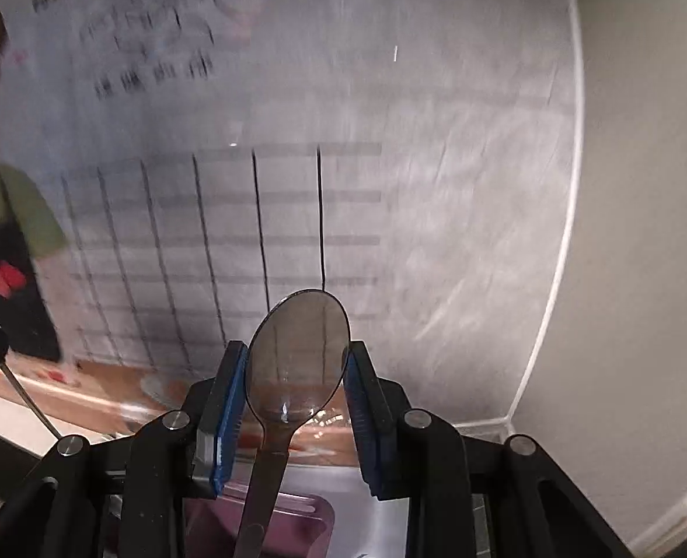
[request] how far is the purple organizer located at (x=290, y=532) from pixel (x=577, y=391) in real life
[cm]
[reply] 22.1 cm
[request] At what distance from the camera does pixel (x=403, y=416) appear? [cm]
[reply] 8.2 cm
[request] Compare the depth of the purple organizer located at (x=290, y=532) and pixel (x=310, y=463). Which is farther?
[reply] pixel (x=310, y=463)
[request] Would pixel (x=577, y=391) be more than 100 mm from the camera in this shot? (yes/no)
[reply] yes
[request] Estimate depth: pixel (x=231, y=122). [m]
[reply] 0.200 m
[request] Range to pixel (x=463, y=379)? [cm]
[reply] 29.7 cm
